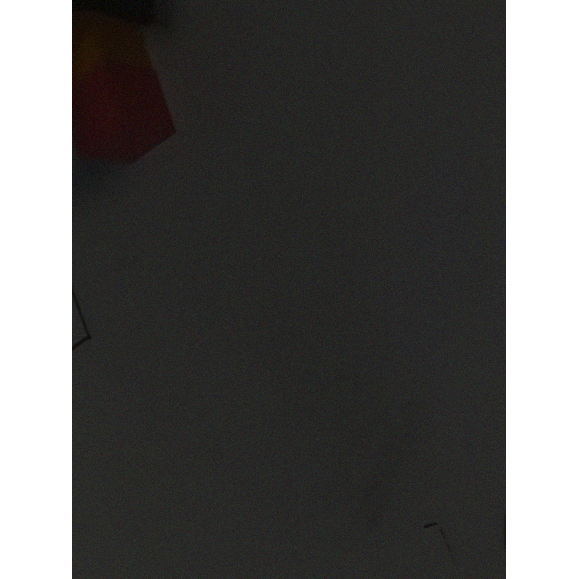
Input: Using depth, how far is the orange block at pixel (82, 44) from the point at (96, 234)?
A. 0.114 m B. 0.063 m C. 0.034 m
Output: A
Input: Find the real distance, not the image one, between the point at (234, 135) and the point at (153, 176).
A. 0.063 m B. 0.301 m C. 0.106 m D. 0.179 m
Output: A
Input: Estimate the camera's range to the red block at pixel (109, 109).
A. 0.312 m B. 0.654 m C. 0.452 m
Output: C
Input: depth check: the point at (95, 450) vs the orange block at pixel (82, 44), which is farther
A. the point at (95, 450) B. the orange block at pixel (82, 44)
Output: A
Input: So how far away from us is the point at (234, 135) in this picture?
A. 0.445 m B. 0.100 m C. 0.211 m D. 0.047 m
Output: A
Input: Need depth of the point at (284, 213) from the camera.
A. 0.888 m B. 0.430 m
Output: B
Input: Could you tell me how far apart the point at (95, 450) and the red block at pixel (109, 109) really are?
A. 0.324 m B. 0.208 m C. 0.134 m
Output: B
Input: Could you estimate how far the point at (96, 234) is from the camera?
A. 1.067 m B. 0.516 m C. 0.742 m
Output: B
